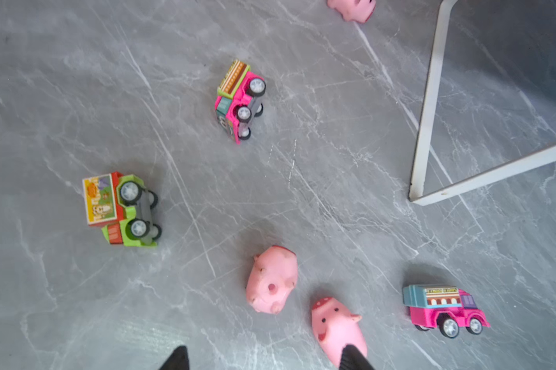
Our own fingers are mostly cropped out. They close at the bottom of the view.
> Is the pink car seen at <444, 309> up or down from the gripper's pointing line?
down
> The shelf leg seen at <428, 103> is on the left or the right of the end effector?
right
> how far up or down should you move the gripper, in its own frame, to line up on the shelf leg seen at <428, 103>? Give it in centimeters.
up by 6.2 cm
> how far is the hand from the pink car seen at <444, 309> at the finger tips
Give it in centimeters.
~16.5 cm
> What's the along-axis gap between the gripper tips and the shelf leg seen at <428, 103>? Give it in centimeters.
~19.9 cm
